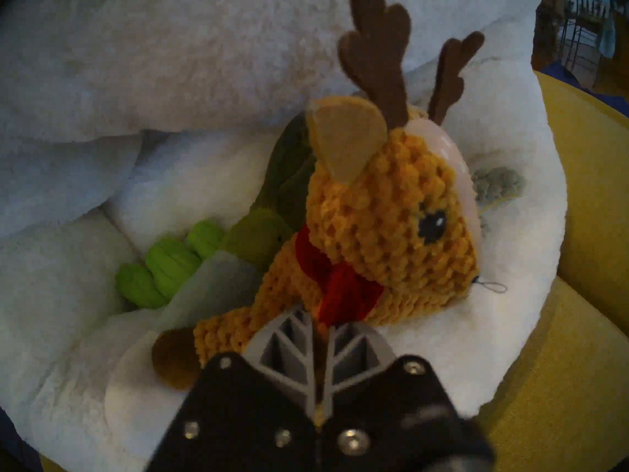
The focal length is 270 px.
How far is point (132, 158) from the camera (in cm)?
20.3
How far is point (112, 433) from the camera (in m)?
0.105
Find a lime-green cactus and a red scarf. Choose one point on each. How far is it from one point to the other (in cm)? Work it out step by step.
Lime-green cactus: pixel (134, 278), depth ≈ 19.4 cm
Red scarf: pixel (352, 297), depth ≈ 10.2 cm
Offset in the image plane ≈ 15.8 cm
Depth offset = 19.4 - 10.2 = 9.2 cm
Straight-line distance = sqrt(offset in the image plane^2 + depth offset^2) = sqrt(15.8^2 + 9.2^2) = 18.3 cm
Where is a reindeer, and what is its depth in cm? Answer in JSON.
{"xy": [386, 247], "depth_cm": 8.9}
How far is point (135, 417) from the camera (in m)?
0.112
